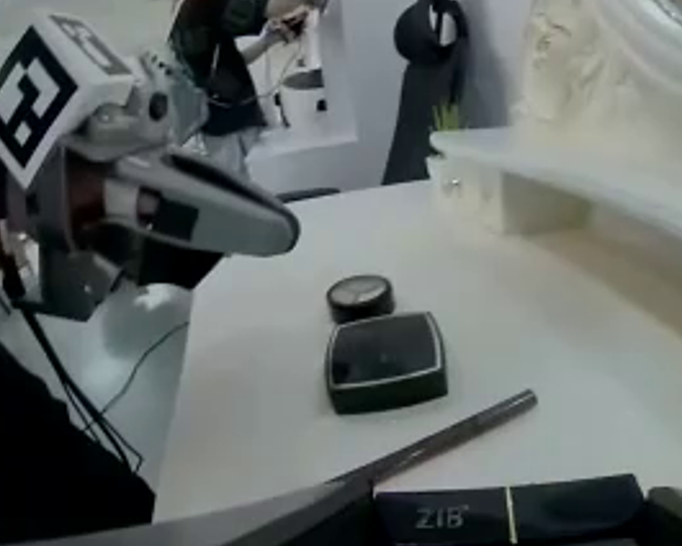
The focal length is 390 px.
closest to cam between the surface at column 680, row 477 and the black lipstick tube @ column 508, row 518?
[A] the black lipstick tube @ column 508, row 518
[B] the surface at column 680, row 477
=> A
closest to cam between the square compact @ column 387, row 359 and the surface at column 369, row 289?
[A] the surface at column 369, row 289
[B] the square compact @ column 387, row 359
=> B
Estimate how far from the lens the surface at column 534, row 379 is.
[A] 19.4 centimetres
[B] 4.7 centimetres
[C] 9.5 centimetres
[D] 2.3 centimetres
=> A
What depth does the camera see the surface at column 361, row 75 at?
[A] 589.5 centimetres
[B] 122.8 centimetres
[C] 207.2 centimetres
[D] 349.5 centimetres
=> B
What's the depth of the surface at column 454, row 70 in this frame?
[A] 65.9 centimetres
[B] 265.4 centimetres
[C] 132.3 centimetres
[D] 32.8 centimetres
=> A
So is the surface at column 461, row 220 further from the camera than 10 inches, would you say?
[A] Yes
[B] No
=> A
